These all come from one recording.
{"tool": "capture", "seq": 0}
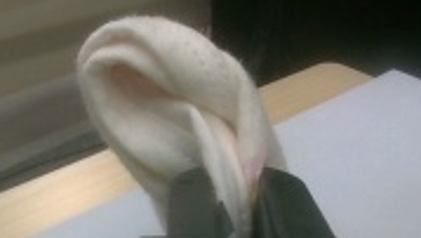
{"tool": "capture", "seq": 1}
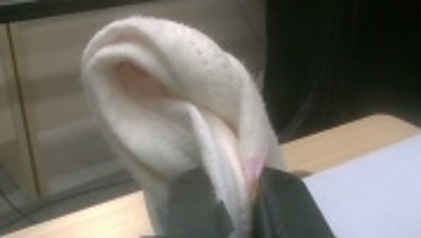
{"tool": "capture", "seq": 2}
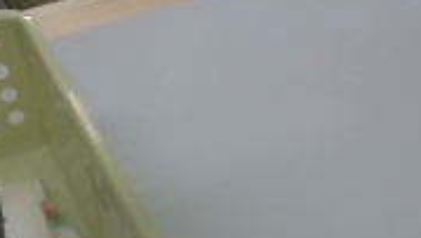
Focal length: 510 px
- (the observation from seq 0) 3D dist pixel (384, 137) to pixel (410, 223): 132 millimeters
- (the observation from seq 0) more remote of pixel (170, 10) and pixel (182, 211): Pixel (170, 10)
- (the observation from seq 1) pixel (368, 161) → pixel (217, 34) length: 1223 millimeters
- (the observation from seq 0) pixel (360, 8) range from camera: 1274 millimeters
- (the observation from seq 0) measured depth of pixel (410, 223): 428 millimeters
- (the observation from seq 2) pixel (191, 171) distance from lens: 298 millimeters
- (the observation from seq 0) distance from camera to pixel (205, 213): 86 millimeters
